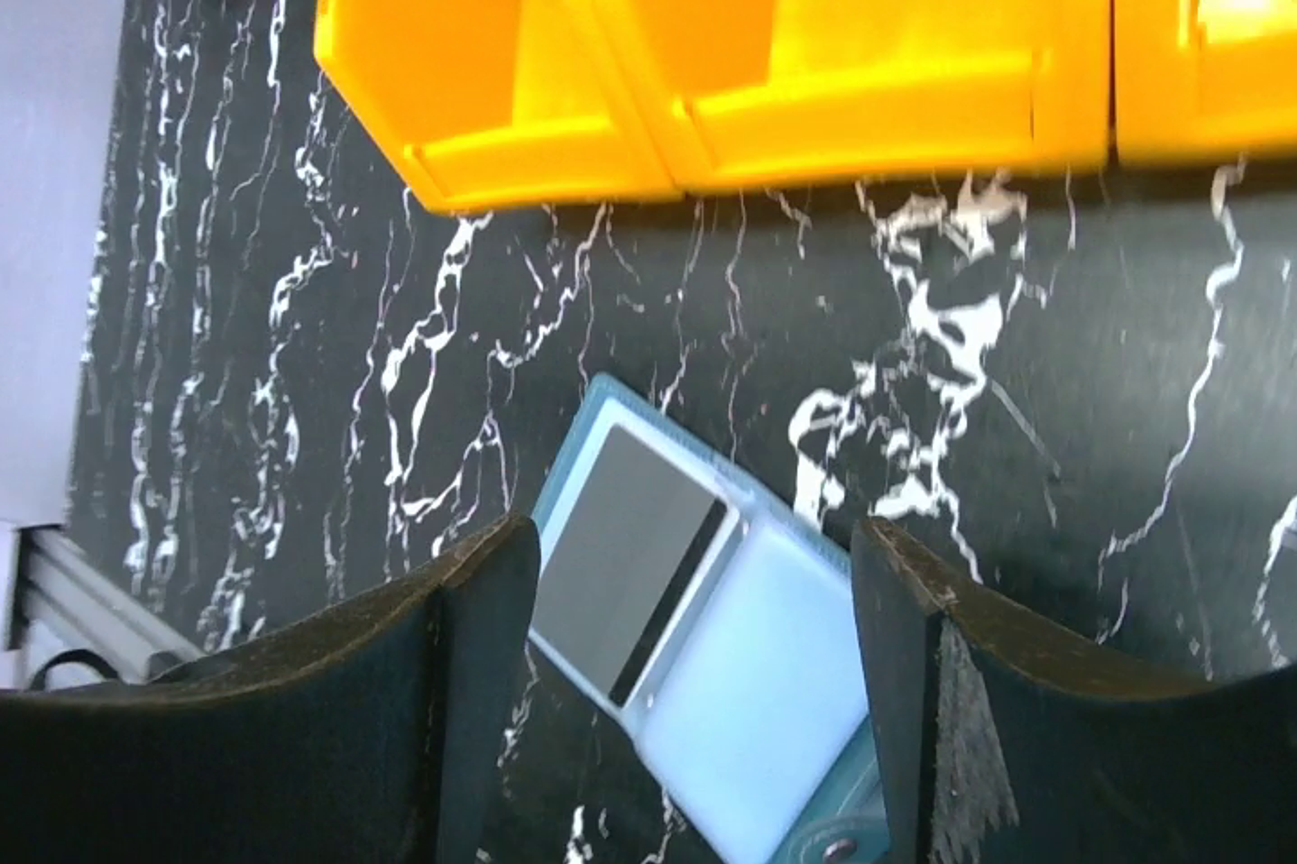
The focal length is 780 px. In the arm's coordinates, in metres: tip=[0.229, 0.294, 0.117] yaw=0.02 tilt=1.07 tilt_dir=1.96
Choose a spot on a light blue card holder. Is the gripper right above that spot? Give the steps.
Light blue card holder: at (742, 713)
Where the gripper would land: (886, 522)
Error right in the picture ≈ -0.044 m
Error up in the picture ≈ -0.059 m
Picture right, in the arm's axes = (cos(yaw), sin(yaw)) = (cos(0.02), sin(0.02)) = (1.000, 0.020)
Picture up, in the arm's axes = (-sin(yaw), cos(yaw)) = (-0.020, 1.000)
Move = error right · picture right + error up · picture up = -0.044 · (1.000, 0.020) + (-0.059) · (-0.020, 1.000) = (-0.043, -0.060) m
New position = tip + move = (0.229, 0.294) + (-0.043, -0.060) = (0.186, 0.234) m
Distance to move = √((-0.043)² + (-0.060)²) = 0.074 m
Lined up (within 0.02 m)? 0.074 ≥ 0.02, so no
